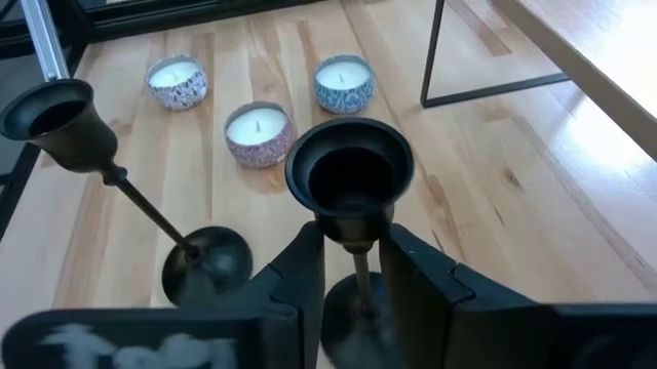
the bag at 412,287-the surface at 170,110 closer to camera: bag not visible
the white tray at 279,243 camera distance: no white tray in view
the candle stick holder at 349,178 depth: 10.1 centimeters
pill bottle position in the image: not in view
